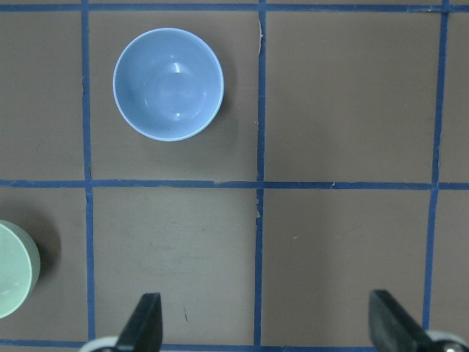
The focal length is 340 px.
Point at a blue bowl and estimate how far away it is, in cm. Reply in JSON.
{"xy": [168, 83], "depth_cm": 45.6}
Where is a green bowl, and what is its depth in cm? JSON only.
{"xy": [11, 267], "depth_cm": 47.9}
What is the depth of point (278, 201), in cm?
47.6
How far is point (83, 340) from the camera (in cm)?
49.7
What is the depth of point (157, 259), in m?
0.485
